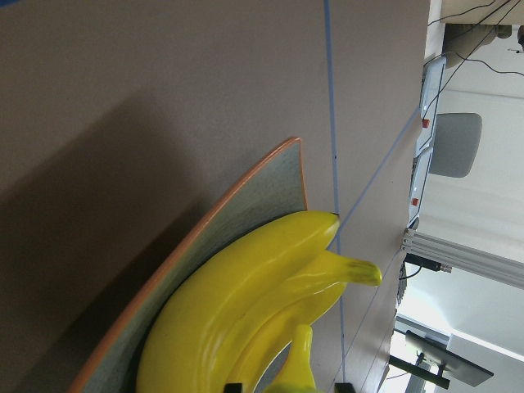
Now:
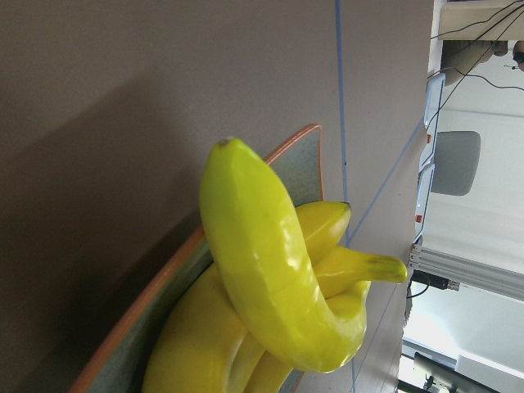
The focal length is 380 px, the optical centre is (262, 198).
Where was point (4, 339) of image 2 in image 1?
[15, 334]
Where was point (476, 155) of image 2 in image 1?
[476, 138]
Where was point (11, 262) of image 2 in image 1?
[19, 269]
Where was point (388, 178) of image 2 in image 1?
[380, 168]
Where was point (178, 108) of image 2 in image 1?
[169, 121]
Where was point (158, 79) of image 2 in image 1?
[149, 97]
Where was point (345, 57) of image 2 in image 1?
[336, 56]
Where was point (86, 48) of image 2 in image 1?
[82, 77]
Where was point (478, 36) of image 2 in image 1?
[480, 20]
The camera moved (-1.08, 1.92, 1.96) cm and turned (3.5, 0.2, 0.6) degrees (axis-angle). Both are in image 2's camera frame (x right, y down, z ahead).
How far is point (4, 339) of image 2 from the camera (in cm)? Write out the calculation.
Same point in image 1: (15, 334)
Lens distortion: small
Without the rotation = (15, 334) rotated by (-3.5, -0.2, -0.6) degrees = (9, 364)
Parallax in y = 364 - 339 = 25 px
Pixels from centre = 364 - 198 = 166 px
Depth = (focal length * move down - pixels from centre * move ahead) / parallax = (380 * 1.92 - 166 * 1.96) / 25 = (729.6 - 325.36) / 25 = 404.24 / 25 = 16.2 cm
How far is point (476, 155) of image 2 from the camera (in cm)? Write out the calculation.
Same point in image 1: (476, 138)
Lens distortion: small
Without the rotation = (476, 138) rotated by (-3.5, -0.2, -0.6) degrees = (472, 159)
Parallax in x = 472 - 476 = -4 px, too small to triangulate
Depth by eye: about 225.9 cm
